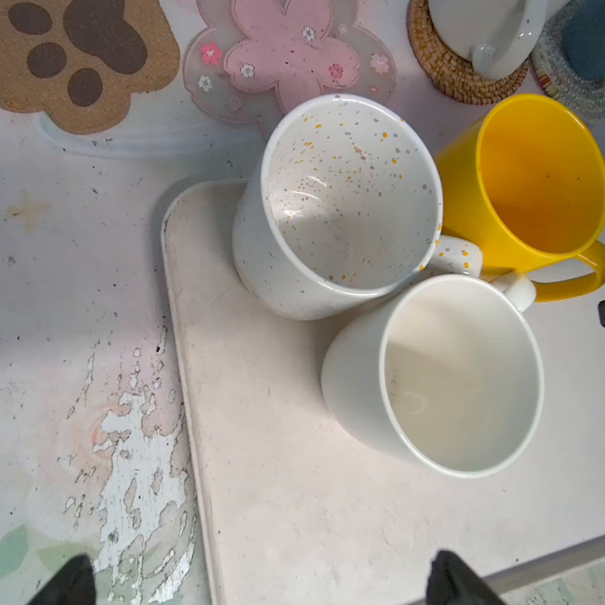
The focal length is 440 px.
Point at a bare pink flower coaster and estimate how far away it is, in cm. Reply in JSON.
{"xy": [282, 49], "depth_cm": 30.6}
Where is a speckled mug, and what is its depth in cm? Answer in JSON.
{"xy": [343, 206], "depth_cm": 27.8}
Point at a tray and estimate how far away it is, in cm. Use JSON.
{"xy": [330, 523], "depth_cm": 26.7}
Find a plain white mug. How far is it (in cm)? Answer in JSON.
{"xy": [494, 2], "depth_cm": 28.5}
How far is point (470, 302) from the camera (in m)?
0.213
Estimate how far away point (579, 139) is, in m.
0.239
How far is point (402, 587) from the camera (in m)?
0.272
